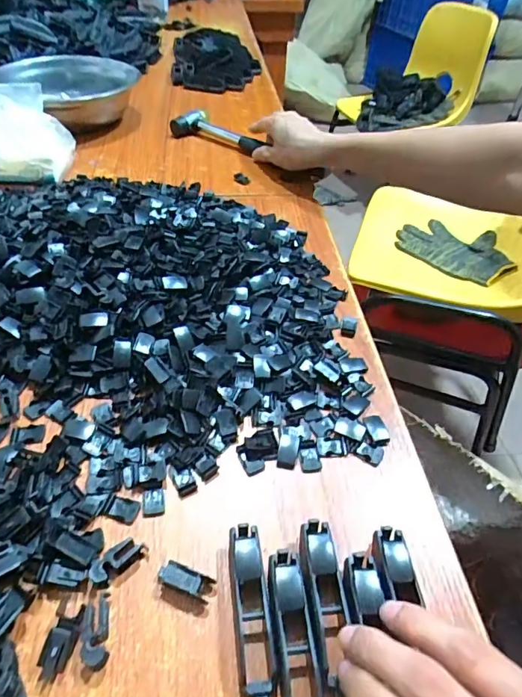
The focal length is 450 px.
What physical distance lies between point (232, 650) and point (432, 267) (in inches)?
27.98

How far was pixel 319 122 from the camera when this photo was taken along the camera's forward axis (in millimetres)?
2330

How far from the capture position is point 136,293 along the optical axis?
1.143 ft

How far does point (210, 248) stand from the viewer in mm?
396

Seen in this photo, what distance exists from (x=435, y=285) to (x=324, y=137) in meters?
0.348

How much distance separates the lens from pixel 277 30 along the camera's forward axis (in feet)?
4.962

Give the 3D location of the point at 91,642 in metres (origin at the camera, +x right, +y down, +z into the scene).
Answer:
(-0.077, 0.133, 0.209)

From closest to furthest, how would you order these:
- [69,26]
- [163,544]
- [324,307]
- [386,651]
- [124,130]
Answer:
[386,651] → [163,544] → [324,307] → [124,130] → [69,26]

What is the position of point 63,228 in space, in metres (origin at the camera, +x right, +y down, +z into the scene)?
(-0.168, -0.102, 0.378)

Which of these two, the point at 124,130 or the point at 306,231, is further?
the point at 124,130

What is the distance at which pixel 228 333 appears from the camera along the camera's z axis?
1.138 ft

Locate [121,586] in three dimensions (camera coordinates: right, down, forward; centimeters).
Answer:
(-7.2, 12.2, 23.6)

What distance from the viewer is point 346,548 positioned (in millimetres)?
254

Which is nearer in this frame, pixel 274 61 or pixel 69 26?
pixel 69 26

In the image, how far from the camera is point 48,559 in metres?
0.235

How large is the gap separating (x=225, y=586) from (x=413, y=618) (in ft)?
0.300

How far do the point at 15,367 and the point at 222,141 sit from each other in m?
0.432

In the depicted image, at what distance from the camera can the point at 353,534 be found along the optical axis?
259 millimetres

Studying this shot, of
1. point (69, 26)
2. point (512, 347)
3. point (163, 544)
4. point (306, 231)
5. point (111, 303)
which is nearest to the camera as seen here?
point (163, 544)

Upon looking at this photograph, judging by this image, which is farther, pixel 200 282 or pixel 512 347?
pixel 512 347

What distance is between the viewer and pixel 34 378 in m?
0.314

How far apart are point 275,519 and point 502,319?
577mm

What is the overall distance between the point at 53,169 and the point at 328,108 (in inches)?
81.49
